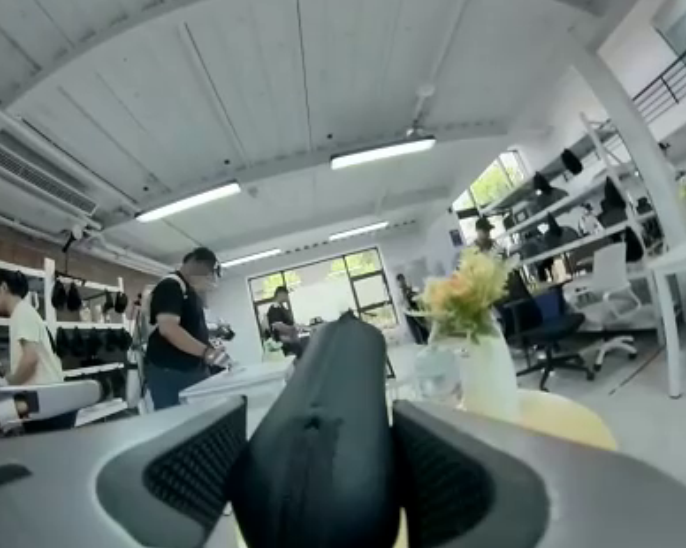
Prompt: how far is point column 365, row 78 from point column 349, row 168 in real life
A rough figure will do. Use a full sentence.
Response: The estimated distance from point column 365, row 78 to point column 349, row 168 is 5 feet.

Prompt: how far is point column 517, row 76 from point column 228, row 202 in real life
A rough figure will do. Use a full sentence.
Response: The estimated distance from point column 517, row 76 to point column 228, row 202 is 14 feet.

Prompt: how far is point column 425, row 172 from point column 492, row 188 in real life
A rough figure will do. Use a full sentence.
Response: The estimated distance from point column 425, row 172 to point column 492, row 188 is 9 feet.

